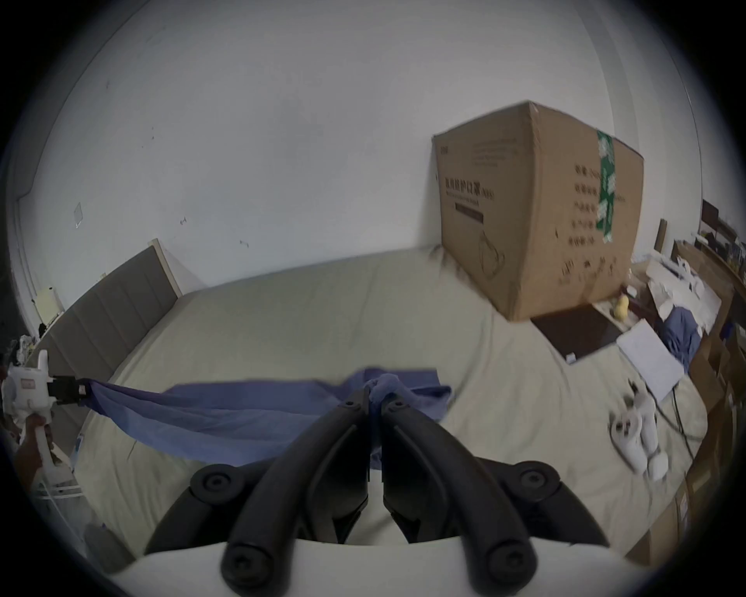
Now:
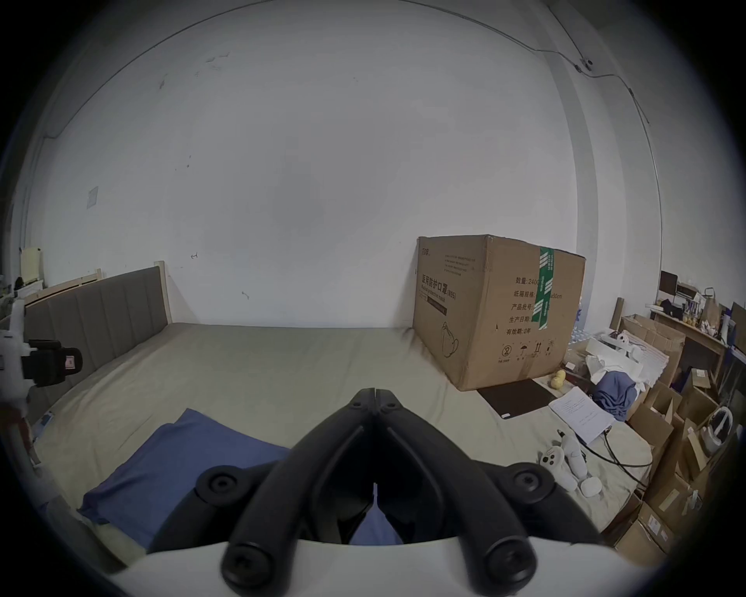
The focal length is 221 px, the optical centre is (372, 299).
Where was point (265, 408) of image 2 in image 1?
[264, 375]
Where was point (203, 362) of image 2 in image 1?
[205, 331]
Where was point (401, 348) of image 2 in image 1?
[430, 272]
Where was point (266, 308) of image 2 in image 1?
[269, 252]
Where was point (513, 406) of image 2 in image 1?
[575, 344]
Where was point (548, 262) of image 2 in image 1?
[608, 153]
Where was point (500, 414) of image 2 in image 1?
[564, 355]
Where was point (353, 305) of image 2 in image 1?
[367, 227]
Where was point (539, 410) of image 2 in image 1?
[606, 349]
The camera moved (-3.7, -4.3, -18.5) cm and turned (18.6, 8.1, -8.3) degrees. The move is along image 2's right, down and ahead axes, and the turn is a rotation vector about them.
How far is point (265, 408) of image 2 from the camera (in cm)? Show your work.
Same point in image 1: (264, 375)
Lens distortion: too large to triangulate
Estimated depth ≈ 51.7 cm
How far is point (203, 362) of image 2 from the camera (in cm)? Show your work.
Same point in image 1: (205, 331)
Lens distortion: too large to triangulate
Estimated depth ≈ 67.8 cm
